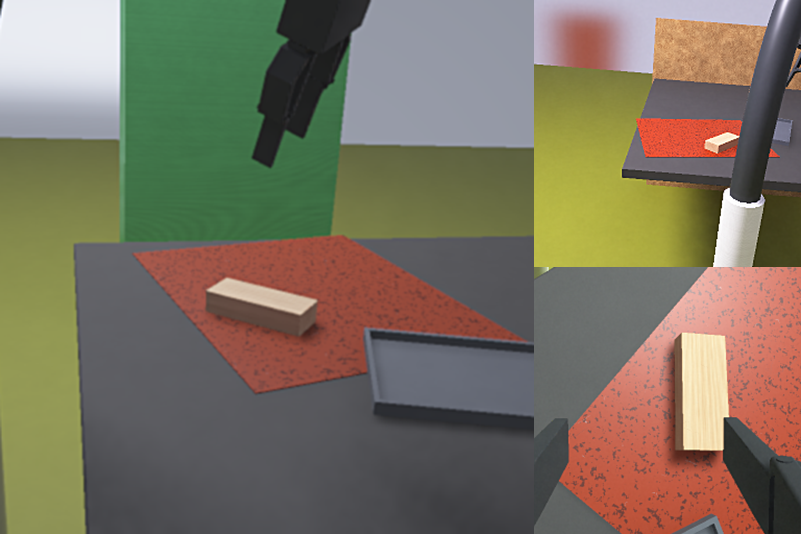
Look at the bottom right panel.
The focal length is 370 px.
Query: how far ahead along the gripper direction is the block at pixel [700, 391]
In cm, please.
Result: 21.6 cm
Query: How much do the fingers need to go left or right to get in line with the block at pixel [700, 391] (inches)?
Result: right 2.2 in
